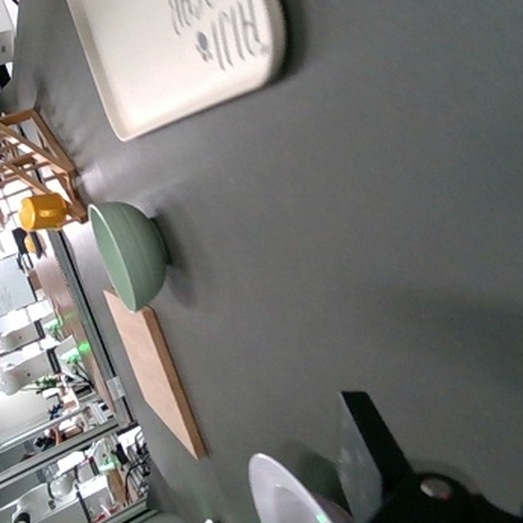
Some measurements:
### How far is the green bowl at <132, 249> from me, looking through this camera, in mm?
619 mm

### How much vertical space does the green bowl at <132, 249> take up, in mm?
56 mm

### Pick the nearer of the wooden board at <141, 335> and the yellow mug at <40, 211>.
The wooden board

